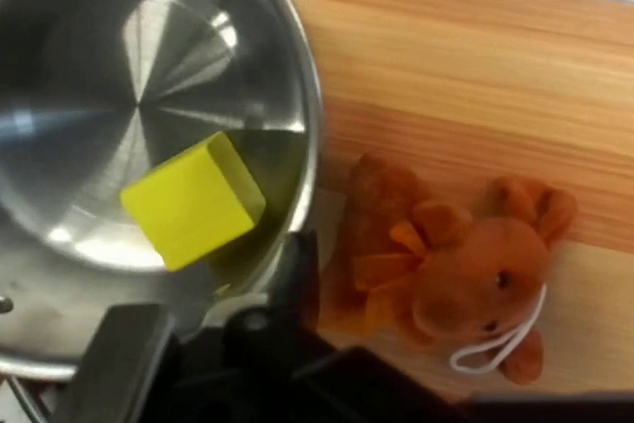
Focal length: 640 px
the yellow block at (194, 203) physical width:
4 centimetres
